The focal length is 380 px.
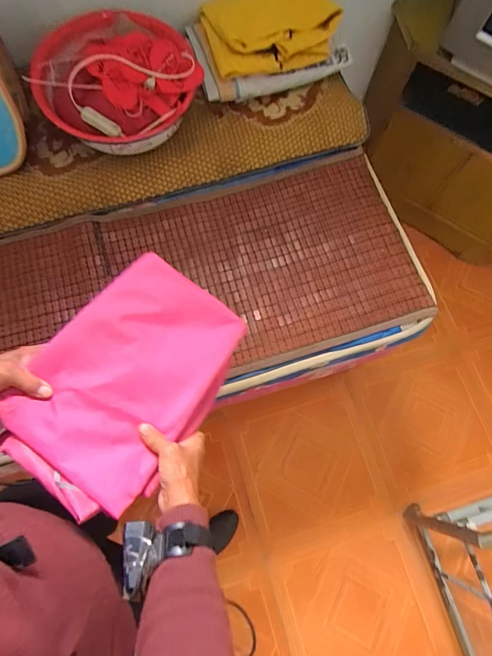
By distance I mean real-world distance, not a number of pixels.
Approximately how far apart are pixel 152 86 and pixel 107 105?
11.9 cm

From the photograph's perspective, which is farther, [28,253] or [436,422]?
[436,422]

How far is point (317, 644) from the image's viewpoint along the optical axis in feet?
4.017

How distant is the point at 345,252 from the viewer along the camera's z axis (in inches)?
36.12

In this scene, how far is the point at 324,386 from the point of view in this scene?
143.6 cm

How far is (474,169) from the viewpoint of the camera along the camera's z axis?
1340 mm

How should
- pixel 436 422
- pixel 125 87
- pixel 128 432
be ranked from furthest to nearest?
pixel 436 422 > pixel 125 87 > pixel 128 432

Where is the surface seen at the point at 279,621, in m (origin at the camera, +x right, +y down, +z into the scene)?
(0.108, 0.943, 1.210)

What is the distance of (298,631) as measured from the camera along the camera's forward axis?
48.06 inches

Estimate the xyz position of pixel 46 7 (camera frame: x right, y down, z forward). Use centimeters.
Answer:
(-51.2, -82.4, 97.0)

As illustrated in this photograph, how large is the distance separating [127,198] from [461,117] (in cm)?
109.4

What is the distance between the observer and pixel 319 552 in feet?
4.250

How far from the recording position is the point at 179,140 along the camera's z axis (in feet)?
3.212

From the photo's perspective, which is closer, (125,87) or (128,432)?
(128,432)

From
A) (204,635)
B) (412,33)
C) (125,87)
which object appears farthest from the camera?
(412,33)

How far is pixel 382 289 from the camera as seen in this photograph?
881mm

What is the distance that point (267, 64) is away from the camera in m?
0.971

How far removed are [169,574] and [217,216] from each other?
30.39 inches

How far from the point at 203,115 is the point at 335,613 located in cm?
159.8

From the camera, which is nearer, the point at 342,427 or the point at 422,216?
the point at 342,427

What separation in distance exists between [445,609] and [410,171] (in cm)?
156.6

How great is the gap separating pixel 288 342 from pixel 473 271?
3.798 feet

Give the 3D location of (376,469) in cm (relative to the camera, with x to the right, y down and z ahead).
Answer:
(48.8, 53.2, 141.0)
